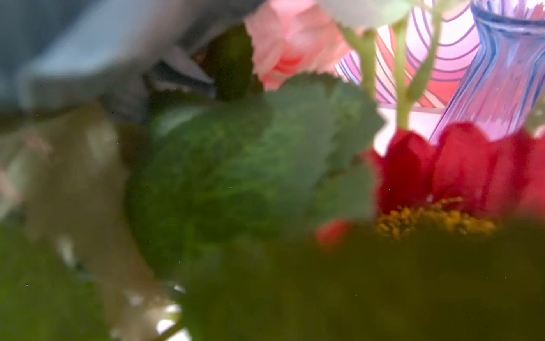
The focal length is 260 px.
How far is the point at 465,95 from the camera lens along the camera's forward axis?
1.082 feet

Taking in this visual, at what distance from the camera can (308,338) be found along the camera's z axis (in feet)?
0.17

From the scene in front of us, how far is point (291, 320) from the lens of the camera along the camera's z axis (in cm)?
5.3

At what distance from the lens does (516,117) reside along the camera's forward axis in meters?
0.30

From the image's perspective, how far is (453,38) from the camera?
0.43 metres

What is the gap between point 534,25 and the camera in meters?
0.23

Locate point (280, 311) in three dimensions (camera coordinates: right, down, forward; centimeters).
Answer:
(0.1, 2.7, 5.4)

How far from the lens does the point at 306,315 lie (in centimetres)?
5.4

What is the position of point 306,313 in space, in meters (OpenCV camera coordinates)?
(0.006, 0.027, 0.054)

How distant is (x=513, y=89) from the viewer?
0.931ft

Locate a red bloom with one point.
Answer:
(479, 173)
